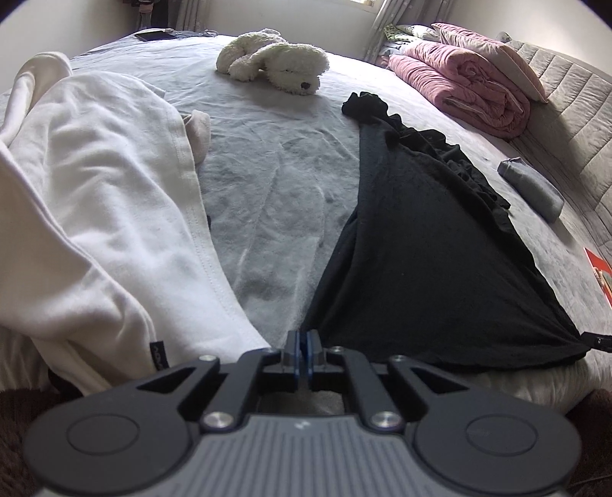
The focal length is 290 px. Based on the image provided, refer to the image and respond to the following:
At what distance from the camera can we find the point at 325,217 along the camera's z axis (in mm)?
260

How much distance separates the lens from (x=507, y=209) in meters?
0.427

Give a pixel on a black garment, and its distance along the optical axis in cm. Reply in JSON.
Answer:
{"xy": [428, 245], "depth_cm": 27.1}

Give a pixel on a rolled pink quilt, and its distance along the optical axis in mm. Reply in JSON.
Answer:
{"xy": [471, 88], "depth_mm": 822}

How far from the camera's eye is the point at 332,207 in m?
0.274

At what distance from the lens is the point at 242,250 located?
0.698 feet

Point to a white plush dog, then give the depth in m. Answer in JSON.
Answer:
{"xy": [275, 61], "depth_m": 0.464}

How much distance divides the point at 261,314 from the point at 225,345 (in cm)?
4.7

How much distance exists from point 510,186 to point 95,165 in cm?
76.2

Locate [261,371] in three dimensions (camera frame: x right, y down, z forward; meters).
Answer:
(-0.014, 0.034, 0.091)

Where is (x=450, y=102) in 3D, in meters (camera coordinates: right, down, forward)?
(0.582, -0.651, 0.866)

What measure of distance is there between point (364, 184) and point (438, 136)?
356 mm

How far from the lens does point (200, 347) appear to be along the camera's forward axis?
0.126m

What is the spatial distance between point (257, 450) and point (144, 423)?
28 millimetres

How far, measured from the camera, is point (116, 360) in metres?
0.106

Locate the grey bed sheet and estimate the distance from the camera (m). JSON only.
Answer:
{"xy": [275, 184], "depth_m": 0.275}

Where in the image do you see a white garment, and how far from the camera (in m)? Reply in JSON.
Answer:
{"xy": [96, 199], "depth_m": 0.143}

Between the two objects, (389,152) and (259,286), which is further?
(389,152)

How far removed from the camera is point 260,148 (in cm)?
31.2

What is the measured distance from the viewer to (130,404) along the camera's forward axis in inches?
2.30

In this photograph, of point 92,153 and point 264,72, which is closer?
point 92,153

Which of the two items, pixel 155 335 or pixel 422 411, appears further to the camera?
pixel 155 335
